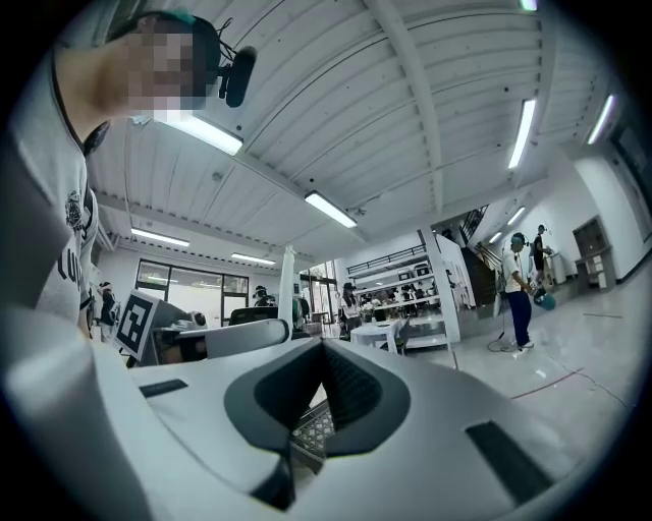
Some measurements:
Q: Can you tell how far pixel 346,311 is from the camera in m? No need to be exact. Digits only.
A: 2.7
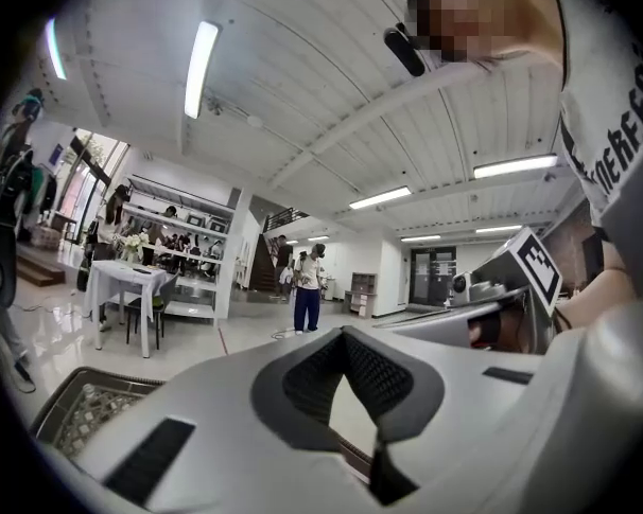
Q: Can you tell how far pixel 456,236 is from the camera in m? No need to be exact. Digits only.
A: 3.5
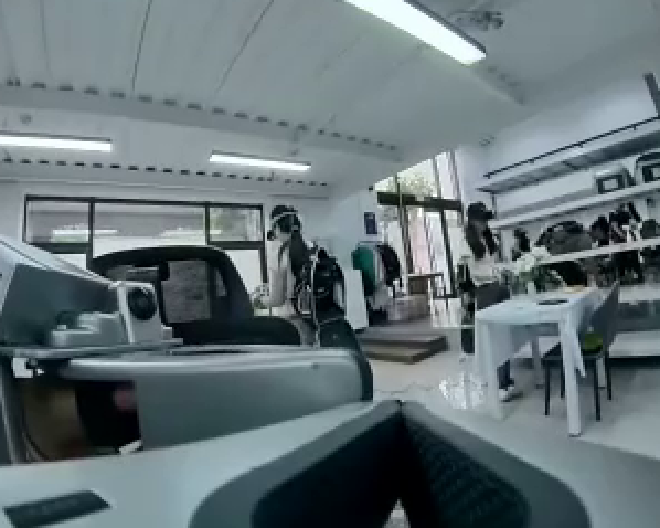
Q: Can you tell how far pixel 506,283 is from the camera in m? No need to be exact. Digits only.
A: 2.1
